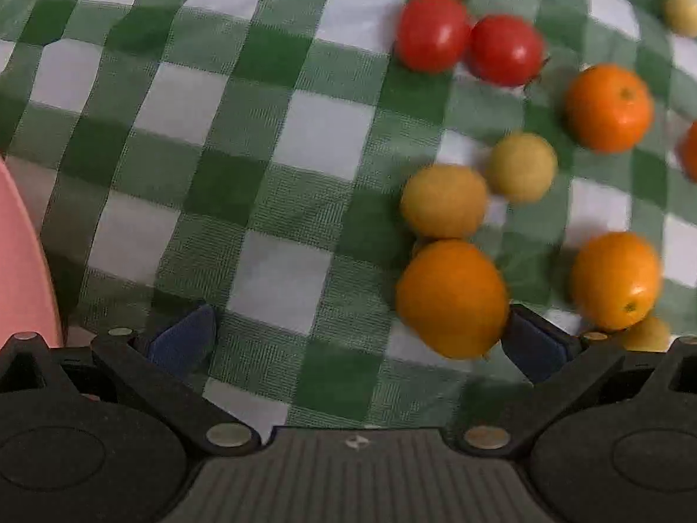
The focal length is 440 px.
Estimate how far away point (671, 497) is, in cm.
3.7
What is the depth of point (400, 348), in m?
0.151
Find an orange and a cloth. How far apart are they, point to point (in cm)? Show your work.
Orange: pixel (452, 295), depth ≈ 13.1 cm
Cloth: pixel (160, 2), depth ≈ 16.6 cm
Difference across the image ≈ 16.6 cm
Depth difference = 16.6 - 13.1 = 3.5 cm
Distance = √(difference across the image² + depth difference²) = √(16.6² + 3.5²) = 17.0 cm
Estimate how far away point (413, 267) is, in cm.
14.2
